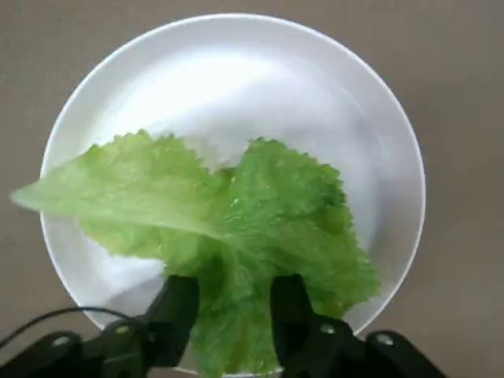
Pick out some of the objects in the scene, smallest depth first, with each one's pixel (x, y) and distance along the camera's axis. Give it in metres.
1. white plate: [225, 80]; 0.142 m
2. green lettuce leaf: [280, 211]; 0.149 m

